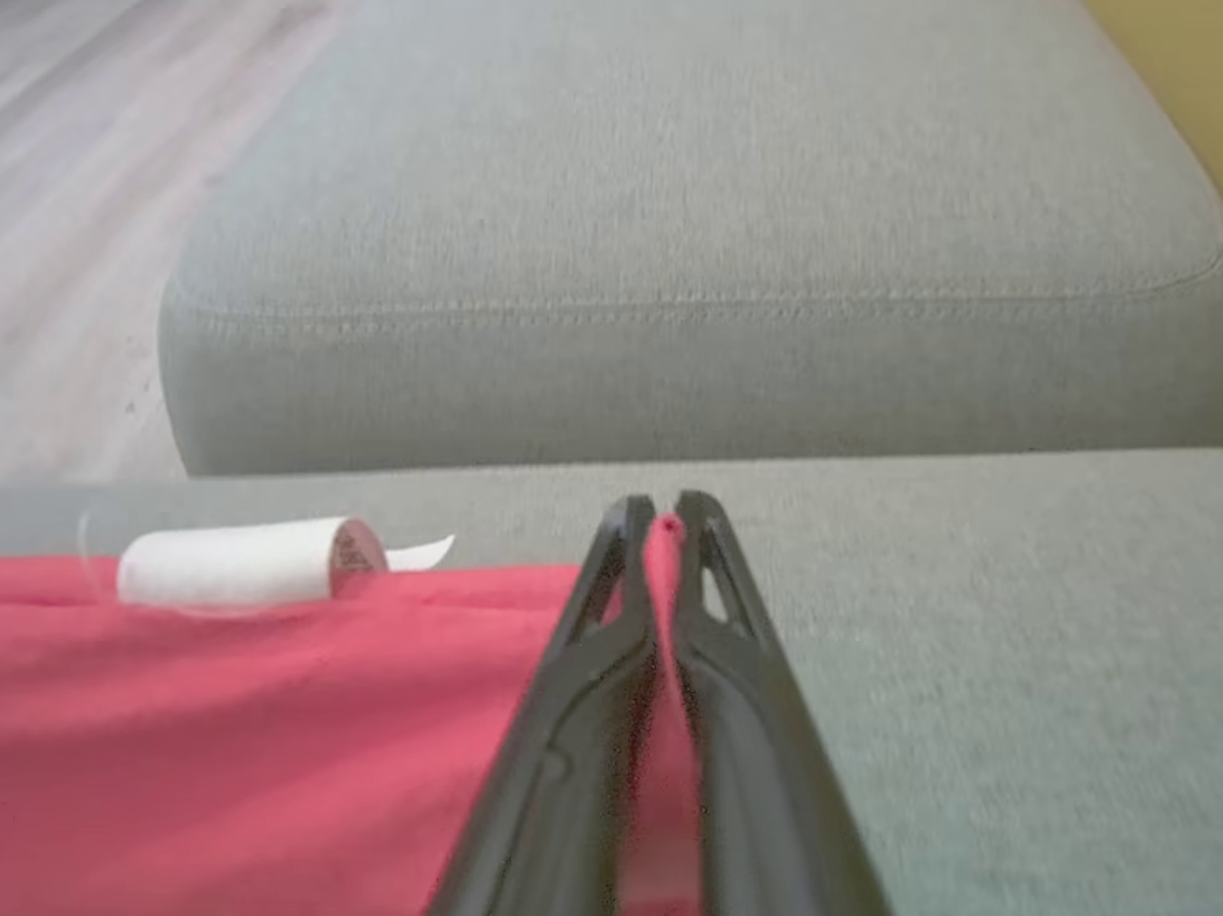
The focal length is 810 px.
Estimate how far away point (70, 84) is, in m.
1.482
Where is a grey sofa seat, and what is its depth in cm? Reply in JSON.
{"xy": [714, 182], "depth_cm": 38.1}
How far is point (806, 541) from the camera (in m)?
0.231
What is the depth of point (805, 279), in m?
0.356
